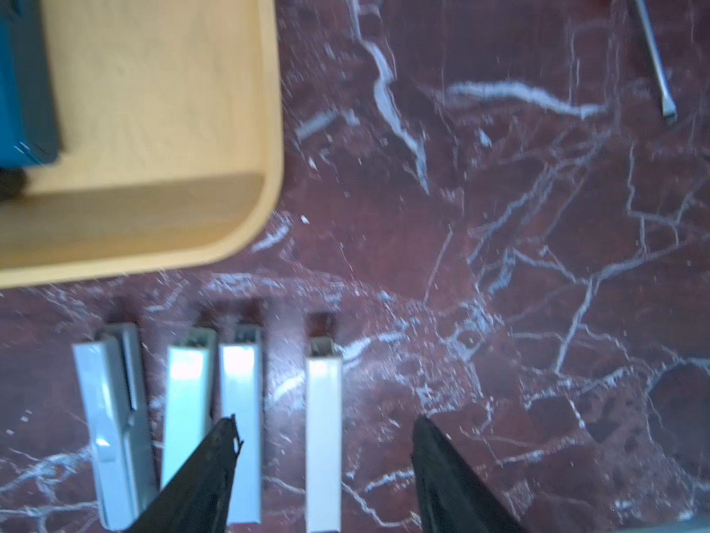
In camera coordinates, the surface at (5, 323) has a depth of 19.8 cm.
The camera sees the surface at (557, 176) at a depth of 26.5 cm.
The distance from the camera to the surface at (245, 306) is 23.1 cm.
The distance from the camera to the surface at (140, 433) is 21.0 cm.
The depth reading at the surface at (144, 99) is 19.6 cm.
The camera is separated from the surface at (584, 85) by 26.0 cm.
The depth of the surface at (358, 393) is 25.7 cm.
